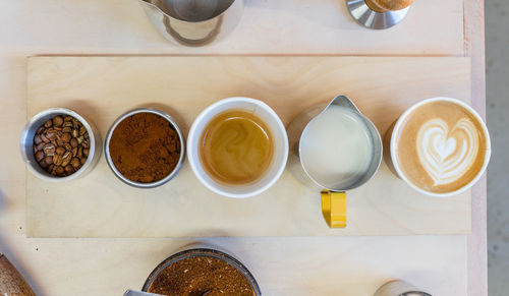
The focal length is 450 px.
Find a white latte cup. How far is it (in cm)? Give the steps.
Pixel: (439, 145)
Edge pixels: (385, 148), (490, 144)
Span in the image = sqrt((490 - 385)**2 + (148 - 144)**2) = 105 px
Actual span ~ 8.7 cm
Distance = focal length * actual span / span in the image = 450 * 8.7 / 105 = 37.3 cm
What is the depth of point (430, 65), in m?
0.39
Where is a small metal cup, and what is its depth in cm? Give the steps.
Pixel: (111, 160)
Edge pixels: (106, 161), (182, 134)
Span in the image = sqrt((182 - 106)**2 + (161 - 134)**2) = 81 px
Actual span ~ 6.4 cm
Distance = focal length * actual span / span in the image = 450 * 6.4 / 81 = 35.6 cm
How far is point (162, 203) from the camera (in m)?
0.39
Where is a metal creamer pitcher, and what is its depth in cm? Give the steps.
Pixel: (329, 152)
Edge pixels: (333, 99), (335, 227)
Span in the image = sqrt((335 - 333)**2 + (227 - 99)**2) = 128 px
Actual span ~ 10.3 cm
Distance = focal length * actual span / span in the image = 450 * 10.3 / 128 = 36.2 cm
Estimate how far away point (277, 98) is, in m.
0.39
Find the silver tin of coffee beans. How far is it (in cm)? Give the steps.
Pixel: (31, 144)
Edge pixels: (20, 140), (101, 149)
Span in the image = sqrt((101 - 20)**2 + (149 - 140)**2) = 81 px
Actual span ~ 6.5 cm
Distance = focal length * actual span / span in the image = 450 * 6.5 / 81 = 36.1 cm
